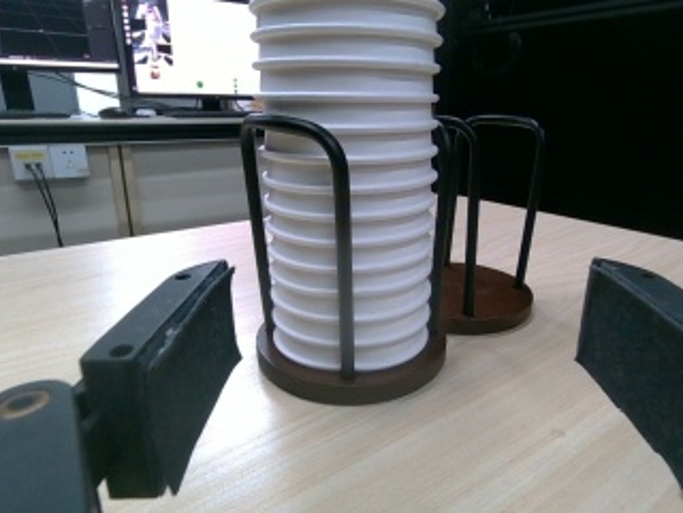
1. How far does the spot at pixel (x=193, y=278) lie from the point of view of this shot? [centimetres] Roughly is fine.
9
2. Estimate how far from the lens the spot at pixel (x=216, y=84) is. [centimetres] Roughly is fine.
180
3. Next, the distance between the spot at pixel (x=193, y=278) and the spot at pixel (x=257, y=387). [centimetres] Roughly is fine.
16
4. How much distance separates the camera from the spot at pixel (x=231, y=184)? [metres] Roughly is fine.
1.59
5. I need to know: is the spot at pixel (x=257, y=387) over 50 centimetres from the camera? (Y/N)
N
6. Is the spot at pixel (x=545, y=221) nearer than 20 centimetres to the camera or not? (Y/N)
N
